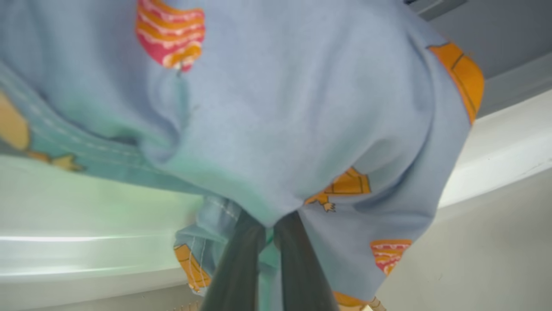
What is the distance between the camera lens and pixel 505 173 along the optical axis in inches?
5.00
